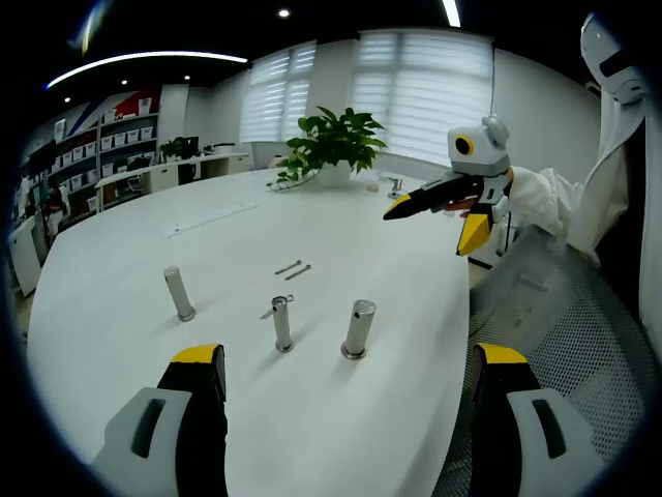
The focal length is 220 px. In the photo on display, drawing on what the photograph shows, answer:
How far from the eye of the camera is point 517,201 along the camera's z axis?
22.5 centimetres

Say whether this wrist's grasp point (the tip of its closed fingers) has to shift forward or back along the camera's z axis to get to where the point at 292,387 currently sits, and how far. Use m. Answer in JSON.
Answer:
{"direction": "forward", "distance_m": 0.049}

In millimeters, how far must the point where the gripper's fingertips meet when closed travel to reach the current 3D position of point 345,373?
92

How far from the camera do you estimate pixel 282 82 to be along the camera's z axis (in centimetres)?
261.8

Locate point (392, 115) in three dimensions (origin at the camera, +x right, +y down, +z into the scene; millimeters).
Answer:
(537, -1558, 2102)

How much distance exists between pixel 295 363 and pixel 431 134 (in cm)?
246.5

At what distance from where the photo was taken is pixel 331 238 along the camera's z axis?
0.45 m

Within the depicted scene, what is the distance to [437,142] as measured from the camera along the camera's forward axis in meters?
1.99

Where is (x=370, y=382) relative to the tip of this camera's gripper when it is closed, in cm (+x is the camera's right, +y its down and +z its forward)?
(2.1, 6.4, 6.5)

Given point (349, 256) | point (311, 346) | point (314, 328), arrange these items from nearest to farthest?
point (311, 346) < point (314, 328) < point (349, 256)

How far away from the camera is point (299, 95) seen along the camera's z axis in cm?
257.4

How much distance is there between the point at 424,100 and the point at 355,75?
96.3 centimetres

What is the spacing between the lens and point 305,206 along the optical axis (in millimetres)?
630

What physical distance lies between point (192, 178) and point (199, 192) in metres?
3.11

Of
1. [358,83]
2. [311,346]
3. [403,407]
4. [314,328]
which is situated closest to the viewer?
[403,407]

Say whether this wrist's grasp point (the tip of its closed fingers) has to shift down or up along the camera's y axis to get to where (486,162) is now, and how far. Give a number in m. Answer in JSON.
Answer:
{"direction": "up", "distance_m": 0.165}

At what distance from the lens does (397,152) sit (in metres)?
2.24

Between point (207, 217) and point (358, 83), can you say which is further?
point (358, 83)

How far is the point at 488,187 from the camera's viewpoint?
0.21 meters

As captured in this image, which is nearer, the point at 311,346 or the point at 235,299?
the point at 311,346

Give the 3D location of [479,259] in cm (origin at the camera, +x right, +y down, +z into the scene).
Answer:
(151.3, 7.5, 214.5)

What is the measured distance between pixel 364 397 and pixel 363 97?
284.3 centimetres

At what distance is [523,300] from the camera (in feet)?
0.73

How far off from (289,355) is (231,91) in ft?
16.97

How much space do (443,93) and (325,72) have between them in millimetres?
1609

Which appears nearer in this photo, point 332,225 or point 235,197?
point 332,225

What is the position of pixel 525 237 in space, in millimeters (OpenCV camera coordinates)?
(285, -24, 259)
